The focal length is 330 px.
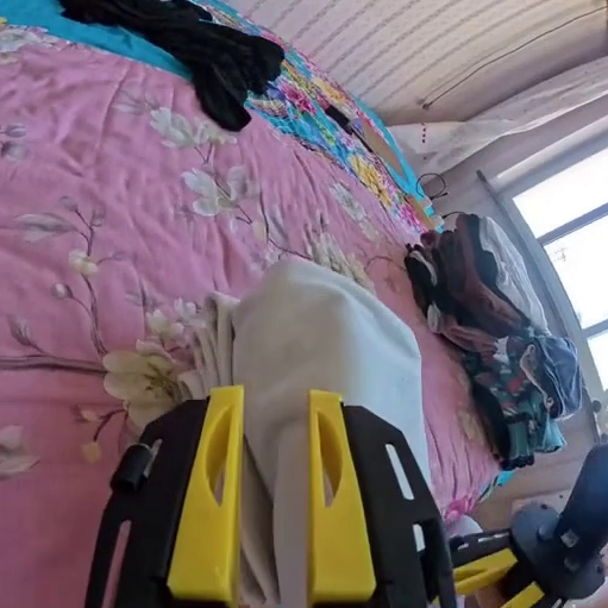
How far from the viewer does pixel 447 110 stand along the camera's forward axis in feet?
6.507

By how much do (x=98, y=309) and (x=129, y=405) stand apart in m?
0.089

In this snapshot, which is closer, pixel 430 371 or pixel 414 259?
pixel 430 371

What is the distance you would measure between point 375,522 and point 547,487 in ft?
6.714

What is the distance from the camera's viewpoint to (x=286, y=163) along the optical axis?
0.678 m

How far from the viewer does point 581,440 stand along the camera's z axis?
4.425 ft

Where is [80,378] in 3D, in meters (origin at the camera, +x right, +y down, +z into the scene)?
(-0.175, 0.050, 0.222)

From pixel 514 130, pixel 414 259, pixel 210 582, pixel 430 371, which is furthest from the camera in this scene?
pixel 514 130

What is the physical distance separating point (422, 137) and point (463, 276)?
5.186 ft

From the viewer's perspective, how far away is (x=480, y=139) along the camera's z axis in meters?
1.904

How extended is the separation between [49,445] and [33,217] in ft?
0.694

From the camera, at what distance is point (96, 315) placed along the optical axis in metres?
0.257

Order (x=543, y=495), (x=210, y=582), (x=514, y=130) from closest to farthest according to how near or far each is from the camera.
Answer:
1. (x=210, y=582)
2. (x=543, y=495)
3. (x=514, y=130)

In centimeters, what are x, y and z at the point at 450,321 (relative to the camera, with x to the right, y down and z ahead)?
(37.8, 3.3, 83.0)

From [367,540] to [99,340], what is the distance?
26.5cm

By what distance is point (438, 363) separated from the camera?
770mm

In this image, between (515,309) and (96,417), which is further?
(515,309)

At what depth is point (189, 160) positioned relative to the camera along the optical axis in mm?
471

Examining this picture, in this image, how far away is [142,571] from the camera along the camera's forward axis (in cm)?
4.8

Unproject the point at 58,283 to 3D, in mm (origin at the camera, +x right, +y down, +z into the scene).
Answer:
(-207, -29, 244)

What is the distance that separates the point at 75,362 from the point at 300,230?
0.448 metres

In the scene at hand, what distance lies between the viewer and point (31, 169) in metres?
0.272

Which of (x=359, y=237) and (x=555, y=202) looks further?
(x=555, y=202)
